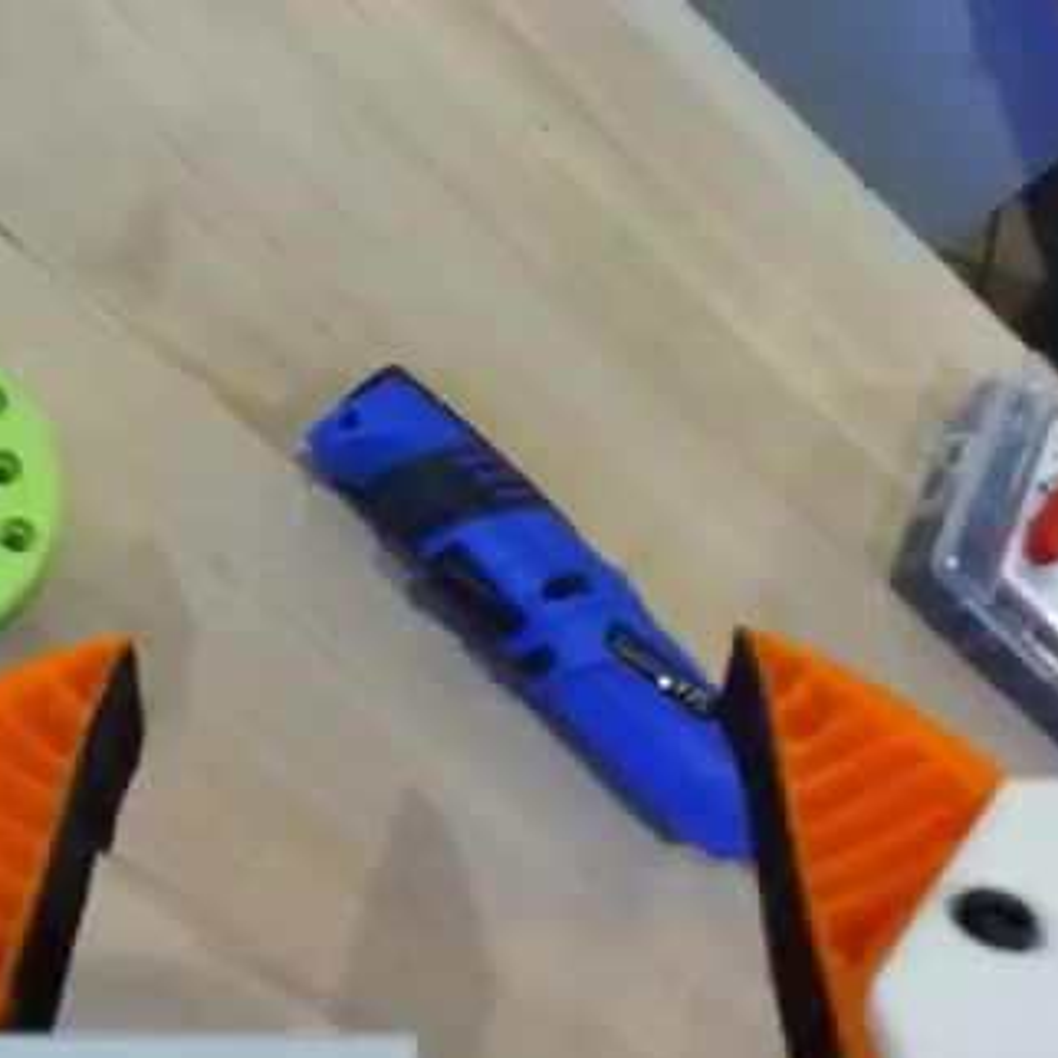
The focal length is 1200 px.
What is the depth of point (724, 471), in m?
0.476
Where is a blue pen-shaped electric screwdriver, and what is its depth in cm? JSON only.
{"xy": [540, 606], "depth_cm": 36.9}
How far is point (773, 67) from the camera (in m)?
1.429
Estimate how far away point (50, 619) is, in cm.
33.8
